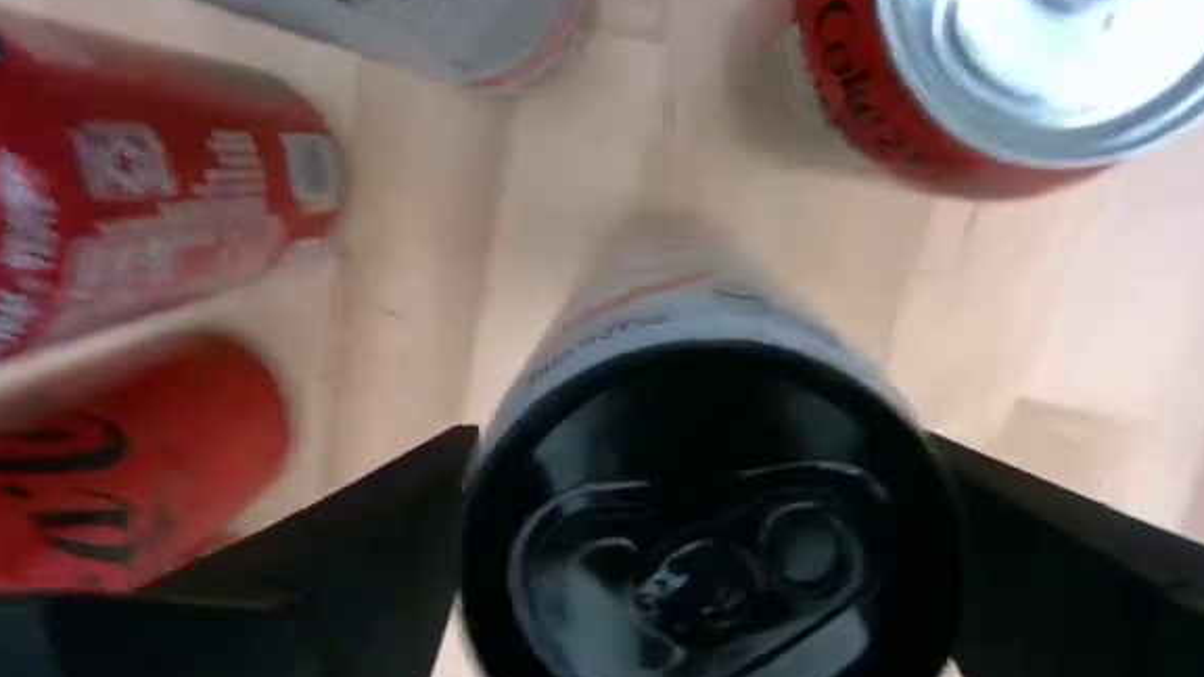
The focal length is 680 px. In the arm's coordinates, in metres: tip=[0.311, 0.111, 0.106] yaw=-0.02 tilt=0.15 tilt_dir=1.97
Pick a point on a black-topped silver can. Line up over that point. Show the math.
Black-topped silver can: pixel (705, 527)
Going straight down, the gripper lands at: (686, 447)
Offset right in the picture ≈ 0.001 m
Offset up in the picture ≈ 0.005 m (measured parallel to the ground, though from here the point appears below the landing spot)
Picture right, in the arm's axes = (cos(yaw), sin(yaw)) = (cos(-0.02), sin(-0.02)) = (1.000, -0.020)
Picture up, in the arm's axes = (-sin(yaw), cos(yaw)) = (0.020, 1.000)
Move = offset right × picture right + offset up × picture up = 0.001 × (1.000, -0.020) + 0.005 × (0.020, 1.000) = (0.001, 0.005) m
Target = tip + move = (0.311, 0.111) + (0.001, 0.005) = (0.312, 0.116) m
Length of the move = √(0.001² + 0.005²) = 0.005 m
Lined up to begin with (within 0.02 m)? 0.005 < 0.02, so yes
